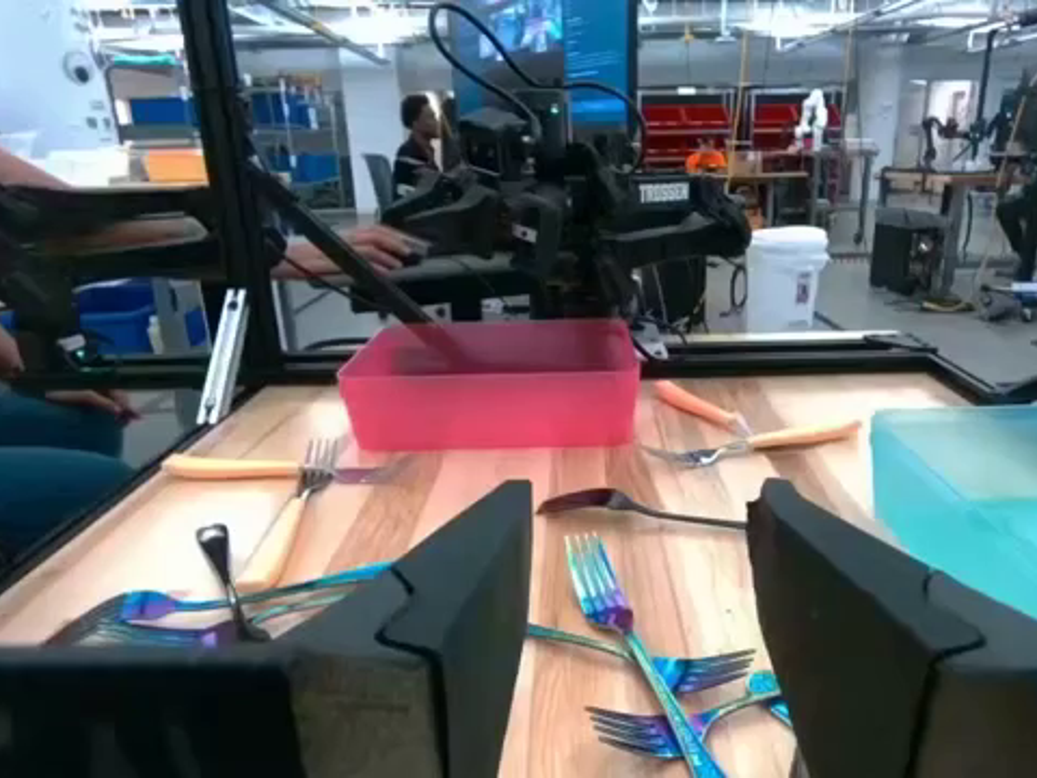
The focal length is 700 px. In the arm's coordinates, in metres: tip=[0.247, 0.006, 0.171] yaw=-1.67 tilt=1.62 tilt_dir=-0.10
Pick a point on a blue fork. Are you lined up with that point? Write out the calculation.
Blue fork: pixel (603, 604)
Spot straight below the gripper: below the picture
Gap right in the picture ≈ 0.002 m
Gap up in the picture ≈ 0.223 m
Picture right, in the arm's axes = (cos(yaw), sin(yaw)) = (cos(-1.67), sin(-1.67)) = (-0.099, -0.995)
Picture up, in the arm's axes = (-sin(yaw), cos(yaw)) = (0.995, -0.099)
Move = gap right × picture right + gap up × picture up = 0.002 × (-0.099, -0.995) + 0.223 × (0.995, -0.099) = (0.222, -0.024) m
New position = tip + move = (0.247, 0.006) + (0.222, -0.024) = (0.469, -0.018) m
Length of the move = √(0.222² + (-0.024)²) = 0.223 m
Lined up (within 0.02 m)? 0.223 ≥ 0.02, so no
